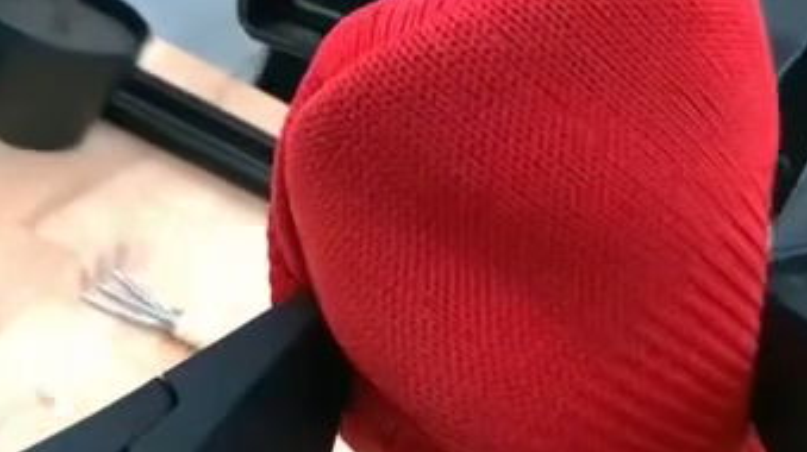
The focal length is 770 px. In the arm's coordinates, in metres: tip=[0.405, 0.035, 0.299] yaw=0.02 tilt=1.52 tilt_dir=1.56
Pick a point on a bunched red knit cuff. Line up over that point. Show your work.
Bunched red knit cuff: pixel (527, 210)
Going straight down, the gripper lands at: (532, 301)
Gap right in the picture ~ -0.013 m
Gap up in the picture ~ -0.021 m, after correcting for the viewing angle (in raw pixels, the point is above the landing spot)
Picture right, in the arm's axes = (cos(yaw), sin(yaw)) = (cos(0.02), sin(0.02)) = (1.000, 0.020)
Picture up, in the arm's axes = (-sin(yaw), cos(yaw)) = (-0.020, 1.000)
Move = gap right * picture right + gap up * picture up = -0.013 * (1.000, 0.020) + (-0.021) * (-0.020, 1.000) = (-0.013, -0.021) m
Target = tip + move = (0.405, 0.035) + (-0.013, -0.021) = (0.392, 0.014) m
Distance to move = sqrt((-0.013)**2 + (-0.021)**2) = 0.025 m
Lined up before the move (within 0.02 m)? 0.025 >= 0.02, so no
